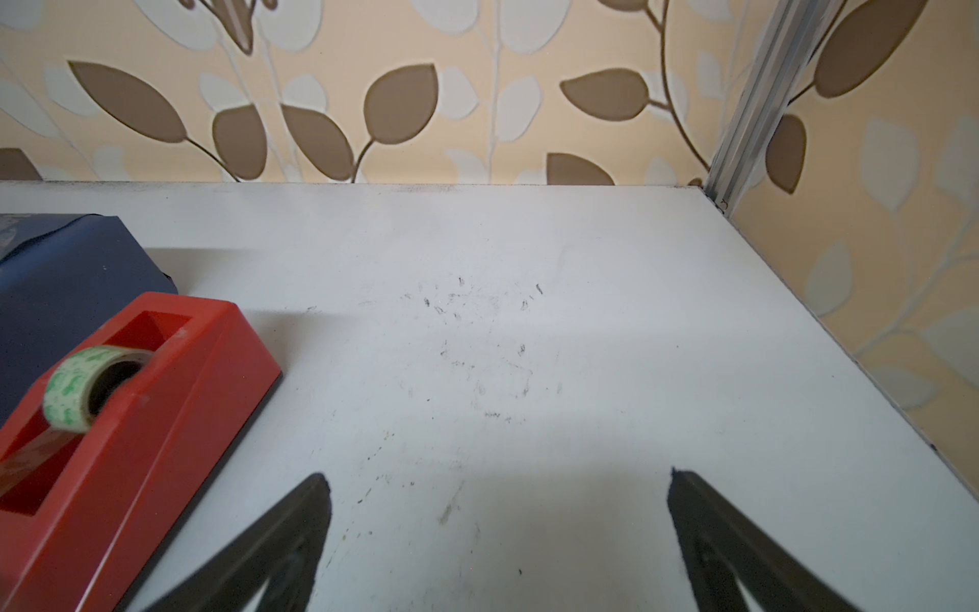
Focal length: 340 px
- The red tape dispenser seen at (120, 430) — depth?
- 14.7 centimeters.
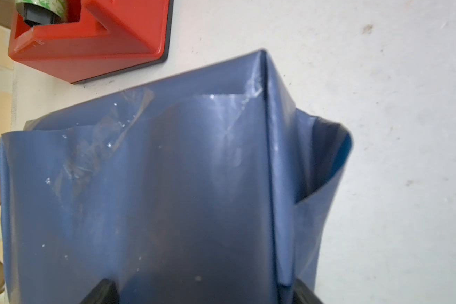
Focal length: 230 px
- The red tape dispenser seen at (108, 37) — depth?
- 17.8 centimeters.
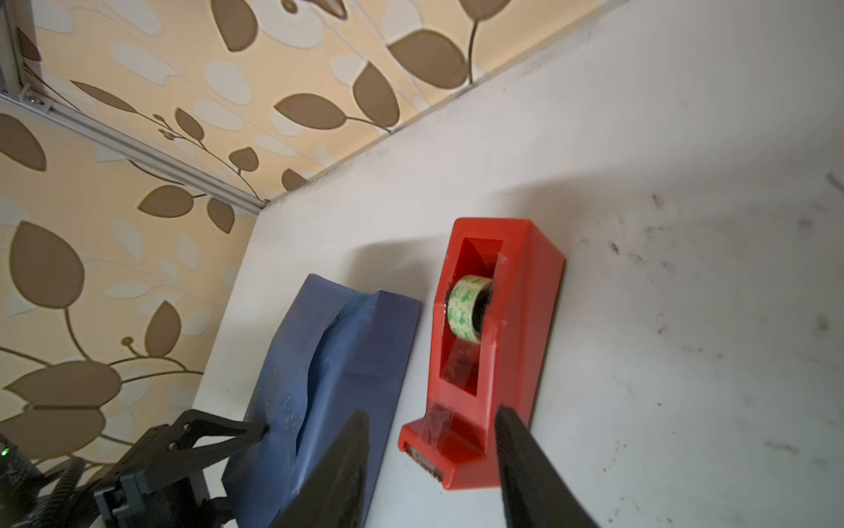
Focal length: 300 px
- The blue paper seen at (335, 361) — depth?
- 23.2 centimeters.
